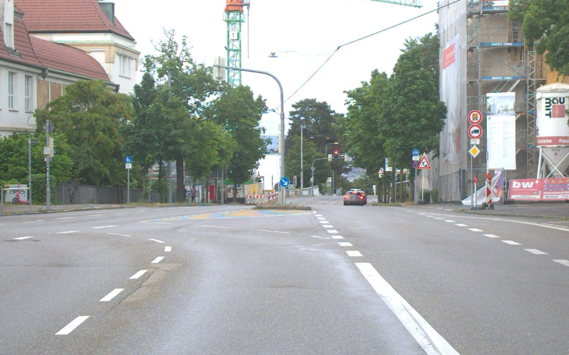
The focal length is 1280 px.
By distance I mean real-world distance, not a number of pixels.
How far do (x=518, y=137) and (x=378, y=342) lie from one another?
61.8 m

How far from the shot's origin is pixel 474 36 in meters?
76.6

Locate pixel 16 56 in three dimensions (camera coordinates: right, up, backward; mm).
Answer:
(-16727, 7523, -80200)

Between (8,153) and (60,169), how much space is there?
3.39 meters

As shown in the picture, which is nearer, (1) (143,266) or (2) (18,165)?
(1) (143,266)

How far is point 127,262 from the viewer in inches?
796

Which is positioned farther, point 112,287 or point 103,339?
point 112,287

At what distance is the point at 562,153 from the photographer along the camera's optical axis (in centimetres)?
7078

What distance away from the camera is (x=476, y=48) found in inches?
2988

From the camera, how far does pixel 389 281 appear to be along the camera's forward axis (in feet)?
56.8

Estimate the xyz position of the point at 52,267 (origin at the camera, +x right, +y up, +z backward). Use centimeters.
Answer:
(-358, -138, -1983)

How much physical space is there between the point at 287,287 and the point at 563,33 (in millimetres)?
32916

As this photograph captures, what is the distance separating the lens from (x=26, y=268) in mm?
19730

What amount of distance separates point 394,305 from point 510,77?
62.5 metres

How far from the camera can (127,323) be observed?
12.5 m

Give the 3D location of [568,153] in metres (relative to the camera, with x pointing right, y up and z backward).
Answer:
(15.67, 1.32, -70.71)

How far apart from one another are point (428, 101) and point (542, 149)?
7.38 metres

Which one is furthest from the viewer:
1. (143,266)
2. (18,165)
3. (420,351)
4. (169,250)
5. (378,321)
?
(18,165)

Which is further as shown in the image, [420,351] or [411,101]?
[411,101]

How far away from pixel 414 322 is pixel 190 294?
11.8 feet

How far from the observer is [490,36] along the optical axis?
7843cm

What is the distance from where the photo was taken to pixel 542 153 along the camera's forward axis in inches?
2994

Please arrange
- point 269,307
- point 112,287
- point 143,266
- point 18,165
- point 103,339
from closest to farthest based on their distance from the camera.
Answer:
1. point 103,339
2. point 269,307
3. point 112,287
4. point 143,266
5. point 18,165
